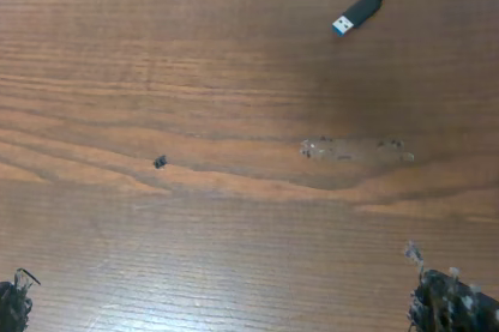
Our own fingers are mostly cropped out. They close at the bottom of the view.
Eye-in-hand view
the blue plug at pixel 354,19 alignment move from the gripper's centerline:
right 11 centimetres, then up 6 centimetres
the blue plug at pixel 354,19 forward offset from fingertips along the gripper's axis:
25 centimetres
